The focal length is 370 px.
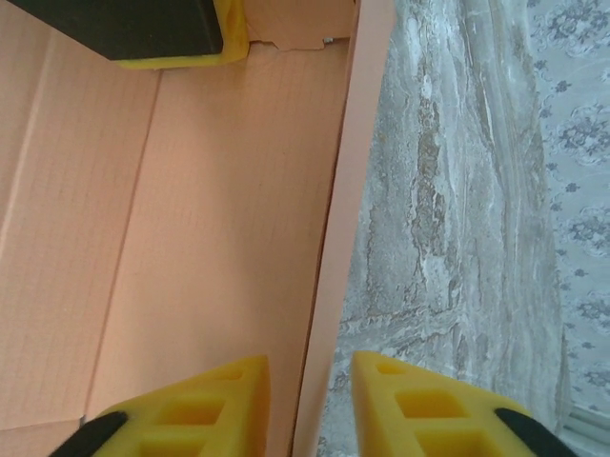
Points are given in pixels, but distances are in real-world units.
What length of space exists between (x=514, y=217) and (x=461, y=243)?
0.329ft

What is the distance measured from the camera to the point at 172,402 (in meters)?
0.07

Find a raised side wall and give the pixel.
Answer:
(357,142)

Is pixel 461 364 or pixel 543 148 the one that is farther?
pixel 543 148

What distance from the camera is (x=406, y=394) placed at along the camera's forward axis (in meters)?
0.07

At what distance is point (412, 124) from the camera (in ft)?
0.87

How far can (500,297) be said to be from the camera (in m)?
0.37

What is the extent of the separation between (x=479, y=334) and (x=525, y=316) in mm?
100

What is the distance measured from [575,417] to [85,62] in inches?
28.38

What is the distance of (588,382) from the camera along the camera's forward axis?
526mm

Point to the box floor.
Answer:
[219, 190]

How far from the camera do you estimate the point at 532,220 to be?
40.3cm

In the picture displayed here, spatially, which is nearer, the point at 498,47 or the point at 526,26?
the point at 498,47

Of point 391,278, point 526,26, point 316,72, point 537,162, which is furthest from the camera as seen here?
point 537,162

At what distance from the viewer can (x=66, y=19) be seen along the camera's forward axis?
9.0 cm

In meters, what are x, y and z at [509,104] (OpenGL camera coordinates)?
(0.195, 0.120, -0.354)

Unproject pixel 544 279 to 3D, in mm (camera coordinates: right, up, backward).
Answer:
(280, -59, -433)

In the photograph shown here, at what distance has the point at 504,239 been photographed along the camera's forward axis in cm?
36.4

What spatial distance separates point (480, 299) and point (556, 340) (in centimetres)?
21.6
